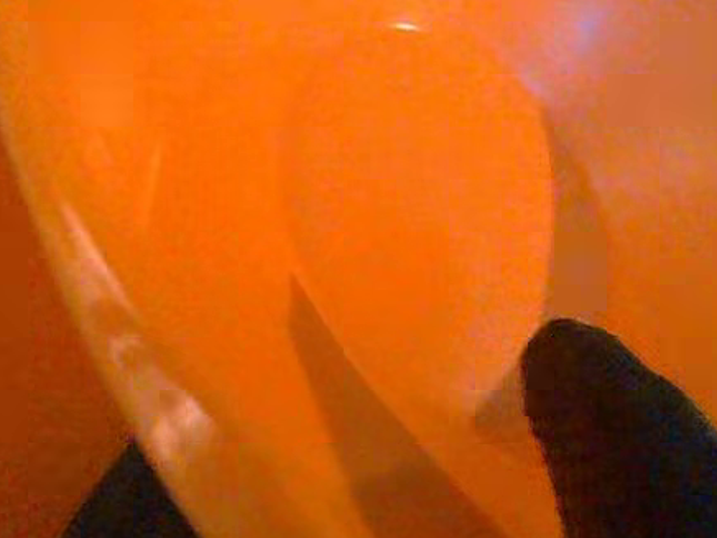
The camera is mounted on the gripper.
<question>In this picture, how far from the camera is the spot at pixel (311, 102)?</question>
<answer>That's 13.2 centimeters.</answer>
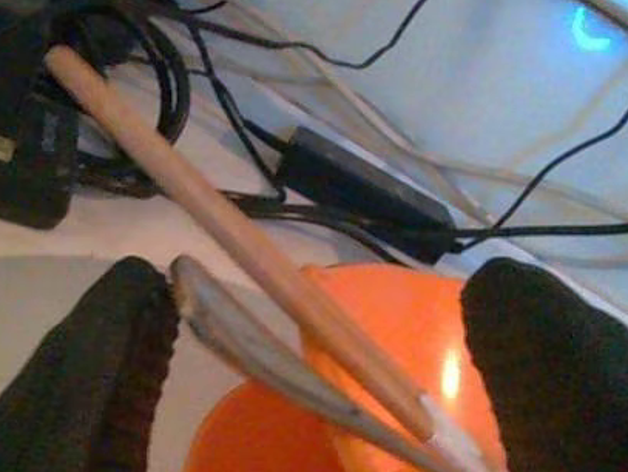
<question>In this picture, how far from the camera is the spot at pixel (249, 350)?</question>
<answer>That's 9.5 centimeters.</answer>
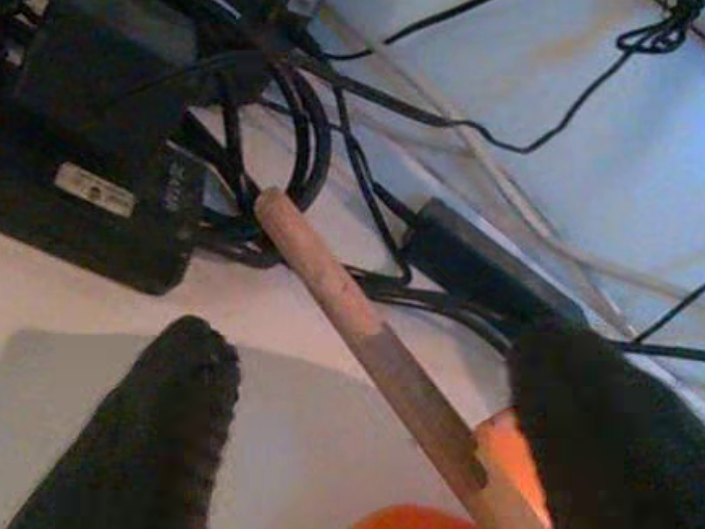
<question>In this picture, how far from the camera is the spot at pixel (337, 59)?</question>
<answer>That's 46.1 centimeters.</answer>
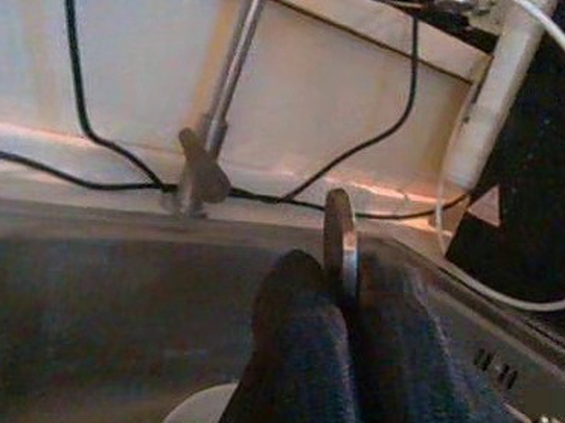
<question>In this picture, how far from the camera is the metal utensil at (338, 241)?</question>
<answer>That's 8.8 centimeters.</answer>
